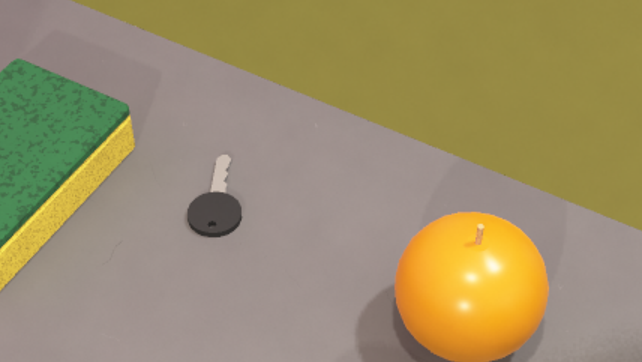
Question: At what distance from the camera does the sponge near <2, 174> appear?
Answer: ~536 mm

Question: What is the distance between the camera and the key near <216, 206>?
Answer: ~558 mm

Question: Of the two, the spot at pixel <506, 227> and the spot at pixel <171, 187>, which one is farther back?
Answer: the spot at pixel <171, 187>

Question: Not the pixel distance, the real one: how far is the key near <216, 206> from the sponge near <2, 174>?
Answer: ~100 mm

Question: does the spot at pixel <26, 71> sit closer to the lens than the spot at pixel <312, 356> does
Answer: no

